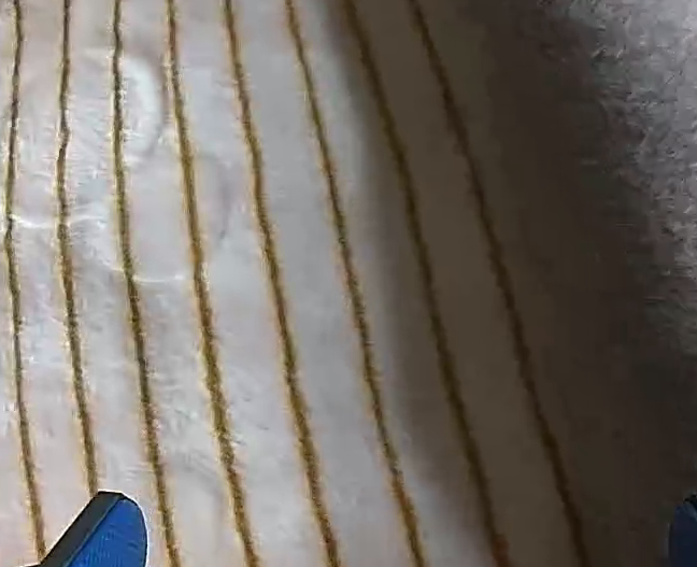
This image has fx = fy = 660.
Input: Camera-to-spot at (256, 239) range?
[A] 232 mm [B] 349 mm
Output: A
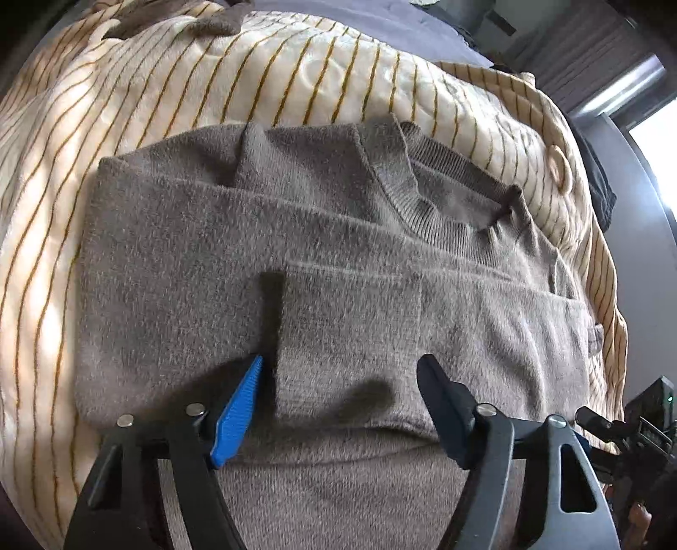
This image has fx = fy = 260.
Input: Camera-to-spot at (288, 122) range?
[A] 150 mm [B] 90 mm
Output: A
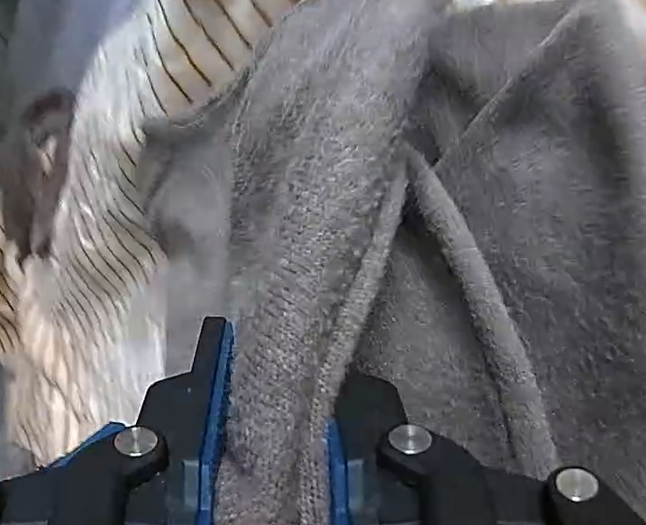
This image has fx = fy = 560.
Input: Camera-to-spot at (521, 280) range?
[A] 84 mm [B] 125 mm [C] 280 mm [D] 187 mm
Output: B
